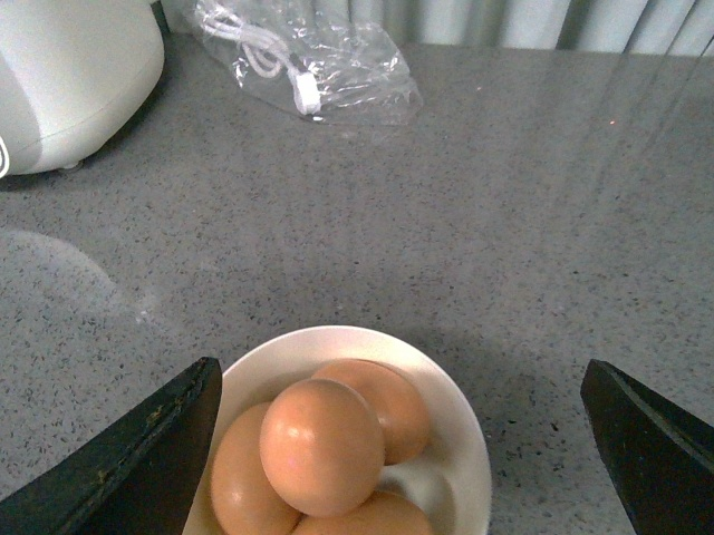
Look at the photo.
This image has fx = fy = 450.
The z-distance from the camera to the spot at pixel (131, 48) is 13.4in.
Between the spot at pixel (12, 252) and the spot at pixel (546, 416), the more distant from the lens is the spot at pixel (12, 252).
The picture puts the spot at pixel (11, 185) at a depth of 13.3in.
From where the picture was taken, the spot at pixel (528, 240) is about 11.8in away.
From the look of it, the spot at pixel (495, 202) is 12.7in from the camera.
